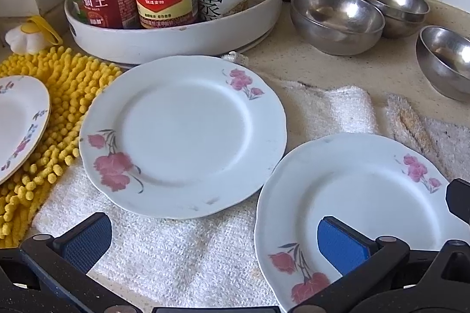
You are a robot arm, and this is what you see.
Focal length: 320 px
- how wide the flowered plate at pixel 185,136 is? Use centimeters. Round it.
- 17 cm.
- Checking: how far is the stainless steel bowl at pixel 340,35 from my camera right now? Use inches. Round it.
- 12 in.
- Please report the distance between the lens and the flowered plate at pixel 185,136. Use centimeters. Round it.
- 27 cm.
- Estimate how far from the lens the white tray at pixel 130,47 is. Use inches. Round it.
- 12 in.
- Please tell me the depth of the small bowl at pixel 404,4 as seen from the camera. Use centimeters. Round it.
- 38 cm.
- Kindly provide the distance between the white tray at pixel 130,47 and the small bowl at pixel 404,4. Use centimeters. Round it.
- 38 cm.
